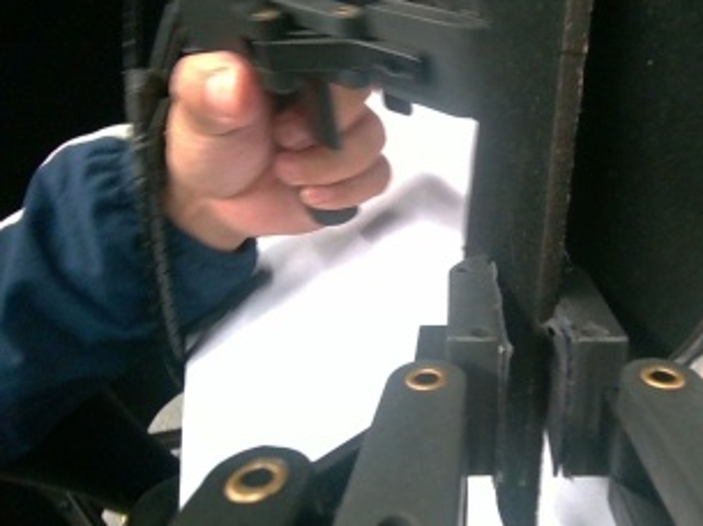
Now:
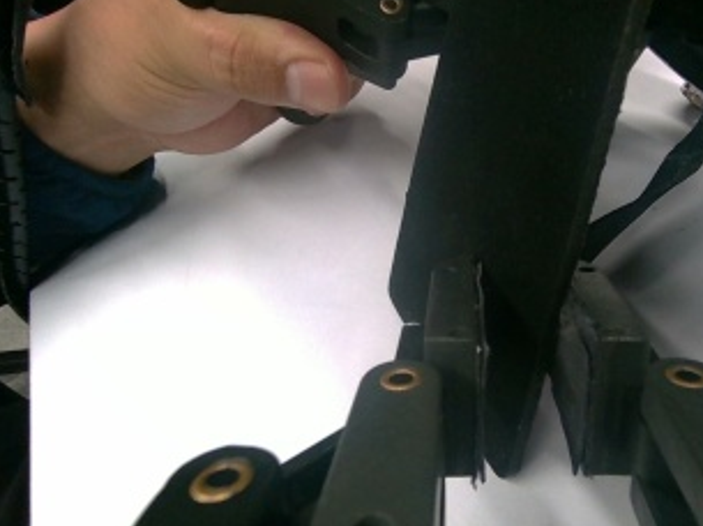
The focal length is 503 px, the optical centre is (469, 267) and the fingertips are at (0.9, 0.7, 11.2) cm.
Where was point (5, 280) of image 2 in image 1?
[170, 364]
